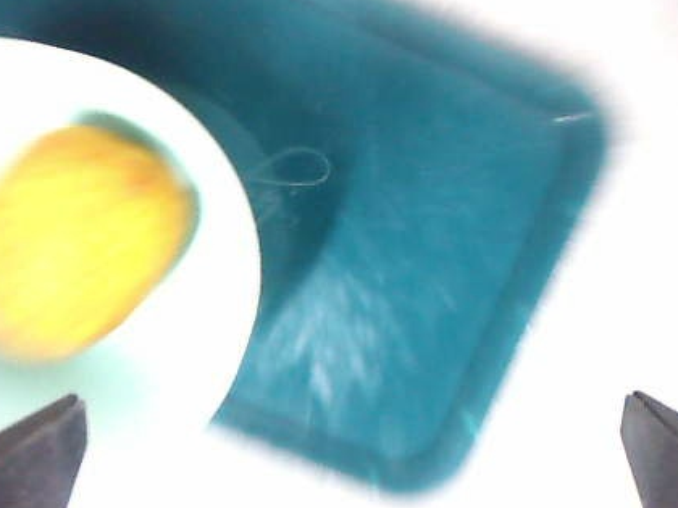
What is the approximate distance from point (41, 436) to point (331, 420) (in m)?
0.16

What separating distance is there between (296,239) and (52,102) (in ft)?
0.29

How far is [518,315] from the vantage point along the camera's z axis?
255 mm

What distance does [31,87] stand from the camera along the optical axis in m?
0.19

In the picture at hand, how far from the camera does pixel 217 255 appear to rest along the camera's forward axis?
21.9 centimetres

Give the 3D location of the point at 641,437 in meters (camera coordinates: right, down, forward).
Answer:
(0.047, 0.029, 0.114)

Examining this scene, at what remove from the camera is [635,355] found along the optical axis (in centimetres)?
26.3

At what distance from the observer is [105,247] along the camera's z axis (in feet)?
0.66

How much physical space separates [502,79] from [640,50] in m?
0.05

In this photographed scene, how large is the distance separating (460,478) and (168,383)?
115mm

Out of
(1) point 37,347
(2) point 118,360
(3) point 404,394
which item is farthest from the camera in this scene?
(3) point 404,394

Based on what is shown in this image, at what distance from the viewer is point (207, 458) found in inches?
10.43

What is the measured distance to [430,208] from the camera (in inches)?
9.71

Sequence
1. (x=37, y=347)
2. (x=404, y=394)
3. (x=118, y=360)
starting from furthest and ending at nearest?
1. (x=404, y=394)
2. (x=118, y=360)
3. (x=37, y=347)

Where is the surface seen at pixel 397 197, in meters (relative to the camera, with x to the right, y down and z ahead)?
(0.020, -0.019, 0.246)

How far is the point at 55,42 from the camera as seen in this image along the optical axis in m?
0.23

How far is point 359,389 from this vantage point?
10.15 inches

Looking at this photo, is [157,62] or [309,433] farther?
[309,433]

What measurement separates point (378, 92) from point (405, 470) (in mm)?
134

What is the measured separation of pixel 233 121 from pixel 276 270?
0.05 metres

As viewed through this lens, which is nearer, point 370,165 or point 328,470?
point 370,165

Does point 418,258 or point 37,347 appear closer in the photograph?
point 37,347

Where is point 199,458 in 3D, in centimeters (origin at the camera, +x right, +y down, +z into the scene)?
(-5.0, 7.4, 26.5)
